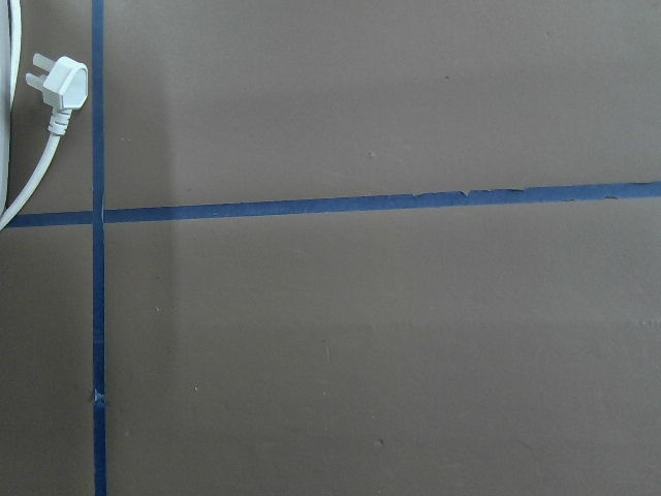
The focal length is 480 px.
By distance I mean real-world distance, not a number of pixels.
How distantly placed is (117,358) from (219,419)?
0.090 metres

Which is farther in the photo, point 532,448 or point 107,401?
point 107,401

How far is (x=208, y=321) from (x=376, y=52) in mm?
222

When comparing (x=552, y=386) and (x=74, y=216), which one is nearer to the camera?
(x=552, y=386)

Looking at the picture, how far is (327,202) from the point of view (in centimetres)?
33.1

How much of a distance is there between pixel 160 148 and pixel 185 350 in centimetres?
14.9

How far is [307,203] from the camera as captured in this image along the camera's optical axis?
334 millimetres

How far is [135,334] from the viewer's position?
35.2 centimetres

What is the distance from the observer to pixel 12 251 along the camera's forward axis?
14.68 inches

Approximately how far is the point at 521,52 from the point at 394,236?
0.145 meters

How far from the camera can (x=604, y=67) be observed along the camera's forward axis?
0.995ft

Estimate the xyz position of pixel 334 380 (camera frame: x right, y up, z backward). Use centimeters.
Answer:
(0.2, -8.8, -32.4)

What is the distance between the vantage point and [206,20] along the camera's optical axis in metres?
0.354

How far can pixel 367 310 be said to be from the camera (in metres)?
0.323

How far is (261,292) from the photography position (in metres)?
0.336

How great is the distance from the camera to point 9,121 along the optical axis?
1.199ft

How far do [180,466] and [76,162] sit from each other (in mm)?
238

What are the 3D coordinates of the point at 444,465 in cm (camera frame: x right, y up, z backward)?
(7.3, -13.8, -30.9)

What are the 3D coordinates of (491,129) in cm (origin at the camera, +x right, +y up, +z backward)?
(10.5, 7.9, -31.4)

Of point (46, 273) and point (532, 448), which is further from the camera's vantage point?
point (46, 273)

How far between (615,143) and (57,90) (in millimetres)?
373
